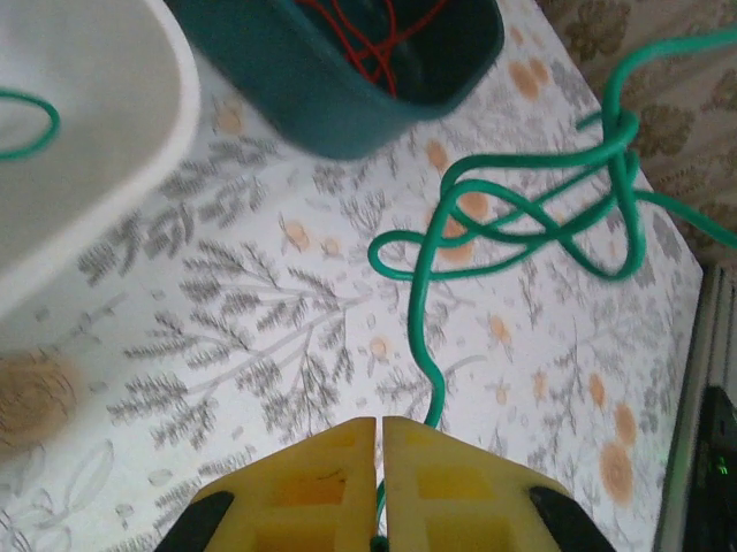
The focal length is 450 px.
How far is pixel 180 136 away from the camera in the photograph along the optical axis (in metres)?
0.122

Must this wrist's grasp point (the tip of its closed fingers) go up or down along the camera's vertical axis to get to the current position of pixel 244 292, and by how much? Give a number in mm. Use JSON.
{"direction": "up", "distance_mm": 28}

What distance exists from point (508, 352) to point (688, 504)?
0.215 m

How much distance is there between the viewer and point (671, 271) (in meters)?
0.471

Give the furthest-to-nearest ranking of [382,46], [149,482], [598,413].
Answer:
[598,413] → [382,46] → [149,482]

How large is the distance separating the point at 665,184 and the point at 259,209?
550 mm

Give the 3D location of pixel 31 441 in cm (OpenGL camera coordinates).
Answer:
(-10.3, -5.0, -13.4)

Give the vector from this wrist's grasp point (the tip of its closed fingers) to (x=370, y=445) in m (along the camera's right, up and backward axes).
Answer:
(-0.002, 0.005, 0.016)

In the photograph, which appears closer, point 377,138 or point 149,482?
point 149,482

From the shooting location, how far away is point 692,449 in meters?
0.373

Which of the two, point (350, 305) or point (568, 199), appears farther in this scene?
point (568, 199)

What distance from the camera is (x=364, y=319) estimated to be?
22.1 centimetres

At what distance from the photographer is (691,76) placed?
0.484 metres

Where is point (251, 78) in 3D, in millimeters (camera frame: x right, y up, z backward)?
(-55, 89, -201)

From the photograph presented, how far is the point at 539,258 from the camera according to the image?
1.077 feet

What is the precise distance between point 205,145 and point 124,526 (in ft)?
0.491

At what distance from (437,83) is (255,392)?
21.3 cm

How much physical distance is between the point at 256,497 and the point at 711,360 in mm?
543

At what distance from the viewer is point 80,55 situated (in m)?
0.149

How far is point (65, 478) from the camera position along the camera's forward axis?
0.136 meters

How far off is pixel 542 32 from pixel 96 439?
0.521 metres

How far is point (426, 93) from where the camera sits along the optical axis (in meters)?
0.281

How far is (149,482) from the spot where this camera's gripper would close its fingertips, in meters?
0.100

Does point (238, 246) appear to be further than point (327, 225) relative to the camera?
No

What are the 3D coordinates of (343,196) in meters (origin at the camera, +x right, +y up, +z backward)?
(-0.015, 0.043, -0.237)

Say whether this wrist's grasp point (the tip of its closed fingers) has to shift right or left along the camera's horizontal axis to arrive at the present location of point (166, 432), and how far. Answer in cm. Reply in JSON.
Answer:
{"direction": "left", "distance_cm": 7.4}

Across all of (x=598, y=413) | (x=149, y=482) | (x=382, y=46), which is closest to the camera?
(x=149, y=482)
